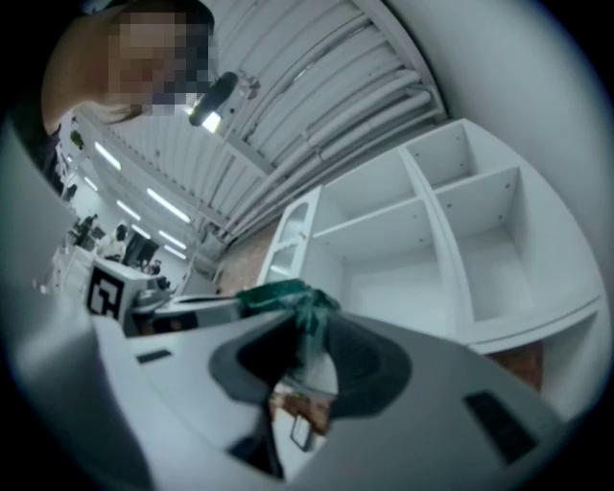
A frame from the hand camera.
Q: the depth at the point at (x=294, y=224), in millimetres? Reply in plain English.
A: Along the camera's viewing axis, the point at (x=294, y=224) is 705 millimetres out.
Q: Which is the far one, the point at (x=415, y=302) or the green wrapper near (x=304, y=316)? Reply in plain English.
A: Of the point at (x=415, y=302) and the green wrapper near (x=304, y=316), the more remote from the camera is the point at (x=415, y=302).
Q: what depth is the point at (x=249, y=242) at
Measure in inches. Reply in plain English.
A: In camera coordinates, the point at (x=249, y=242) has a depth of 86.9 inches.
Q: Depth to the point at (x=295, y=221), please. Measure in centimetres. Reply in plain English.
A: Relative to the camera, the point at (x=295, y=221) sits at a depth of 71.2 centimetres.
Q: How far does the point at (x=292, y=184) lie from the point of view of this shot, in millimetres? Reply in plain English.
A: The point at (x=292, y=184) sits 1413 millimetres from the camera.
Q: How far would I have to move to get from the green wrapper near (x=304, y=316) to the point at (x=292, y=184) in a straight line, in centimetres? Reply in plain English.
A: The Euclidean distance from the green wrapper near (x=304, y=316) to the point at (x=292, y=184) measures 147.4 centimetres.
